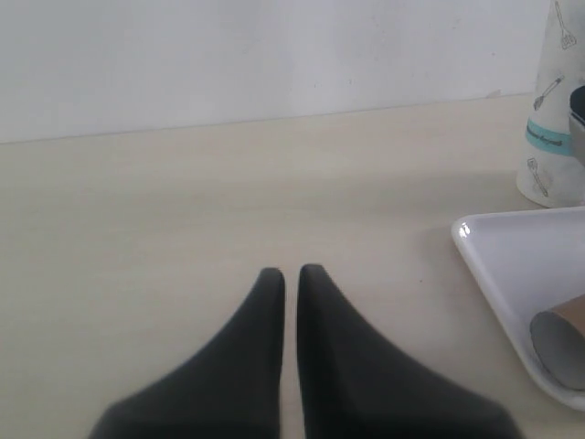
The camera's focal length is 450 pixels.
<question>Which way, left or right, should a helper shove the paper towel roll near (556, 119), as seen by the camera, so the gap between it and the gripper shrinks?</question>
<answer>left</answer>
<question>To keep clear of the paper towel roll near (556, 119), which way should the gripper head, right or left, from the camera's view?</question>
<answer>left</answer>
